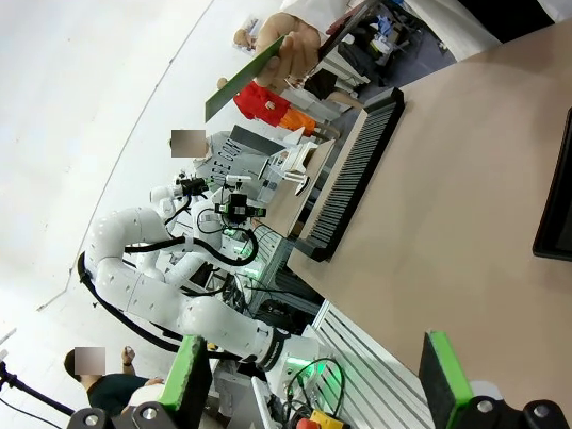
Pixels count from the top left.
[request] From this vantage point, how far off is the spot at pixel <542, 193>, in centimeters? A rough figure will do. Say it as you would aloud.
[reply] Thirty-nine centimetres.
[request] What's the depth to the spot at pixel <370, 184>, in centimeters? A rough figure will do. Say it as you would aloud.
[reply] Ninety centimetres.
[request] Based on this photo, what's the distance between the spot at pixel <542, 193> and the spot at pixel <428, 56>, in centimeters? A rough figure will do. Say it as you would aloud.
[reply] Three hundred twenty-one centimetres.
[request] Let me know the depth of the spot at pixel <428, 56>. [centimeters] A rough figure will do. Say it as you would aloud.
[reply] Three hundred eleven centimetres.
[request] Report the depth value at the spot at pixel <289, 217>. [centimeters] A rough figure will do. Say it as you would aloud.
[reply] Two hundred seventeen centimetres.
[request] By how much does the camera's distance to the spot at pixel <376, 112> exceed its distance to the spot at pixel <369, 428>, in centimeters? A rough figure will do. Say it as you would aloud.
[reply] Thirty-three centimetres.
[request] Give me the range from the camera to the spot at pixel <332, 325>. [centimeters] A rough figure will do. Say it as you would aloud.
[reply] One hundred seven centimetres.
